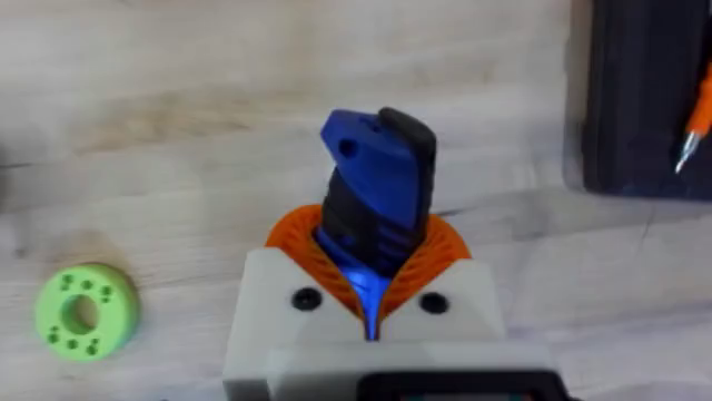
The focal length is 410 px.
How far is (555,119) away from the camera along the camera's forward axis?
1.220ft

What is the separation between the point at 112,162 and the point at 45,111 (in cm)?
8.2

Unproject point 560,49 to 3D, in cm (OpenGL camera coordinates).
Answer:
(18.1, 13.2, -36.9)

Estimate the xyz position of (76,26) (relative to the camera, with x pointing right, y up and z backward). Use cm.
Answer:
(-27.0, 16.0, -38.6)

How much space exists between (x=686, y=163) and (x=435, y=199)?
0.664 ft

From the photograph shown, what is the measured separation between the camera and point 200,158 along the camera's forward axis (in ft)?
1.269

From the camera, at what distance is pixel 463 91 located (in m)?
0.374

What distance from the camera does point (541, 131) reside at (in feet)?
1.225

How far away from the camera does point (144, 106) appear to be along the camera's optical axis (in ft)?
1.270

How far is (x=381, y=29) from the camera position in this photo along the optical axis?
0.374m

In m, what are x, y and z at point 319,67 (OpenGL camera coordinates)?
(-0.038, 0.118, -0.379)

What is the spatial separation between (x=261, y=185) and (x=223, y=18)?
160mm

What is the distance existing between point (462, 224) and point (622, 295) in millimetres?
161

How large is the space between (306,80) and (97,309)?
0.294 meters

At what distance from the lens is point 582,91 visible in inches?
14.58

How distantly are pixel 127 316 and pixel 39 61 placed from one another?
0.258 m

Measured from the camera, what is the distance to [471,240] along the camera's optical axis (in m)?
0.379

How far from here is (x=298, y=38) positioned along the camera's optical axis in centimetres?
37.8
